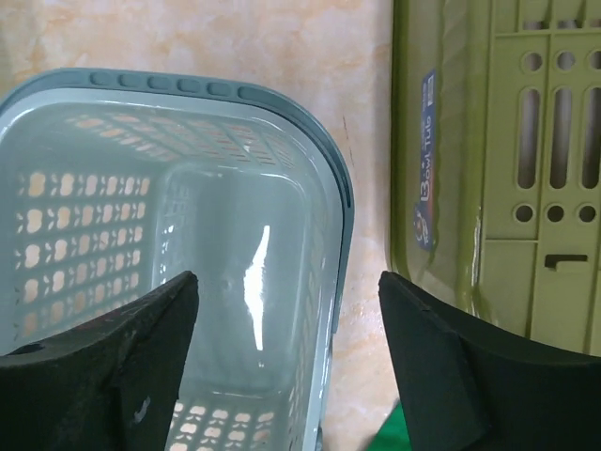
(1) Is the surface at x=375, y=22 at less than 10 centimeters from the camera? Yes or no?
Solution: no
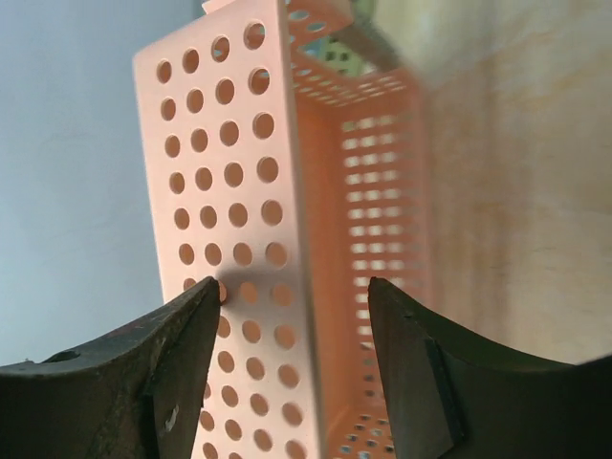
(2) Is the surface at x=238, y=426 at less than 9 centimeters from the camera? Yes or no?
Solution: no
